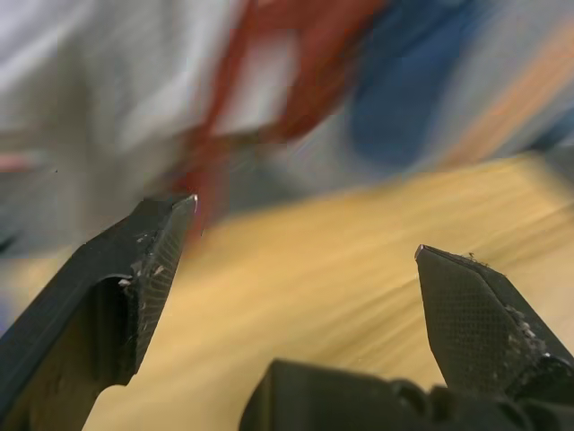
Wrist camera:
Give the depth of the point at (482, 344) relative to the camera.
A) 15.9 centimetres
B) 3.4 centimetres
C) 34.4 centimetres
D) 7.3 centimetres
D
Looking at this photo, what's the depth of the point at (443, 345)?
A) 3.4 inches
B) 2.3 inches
A
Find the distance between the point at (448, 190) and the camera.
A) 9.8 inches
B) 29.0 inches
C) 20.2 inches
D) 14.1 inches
D
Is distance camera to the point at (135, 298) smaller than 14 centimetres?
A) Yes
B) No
A
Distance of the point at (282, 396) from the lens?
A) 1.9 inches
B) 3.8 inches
A
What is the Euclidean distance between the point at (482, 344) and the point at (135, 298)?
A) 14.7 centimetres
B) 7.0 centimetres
B
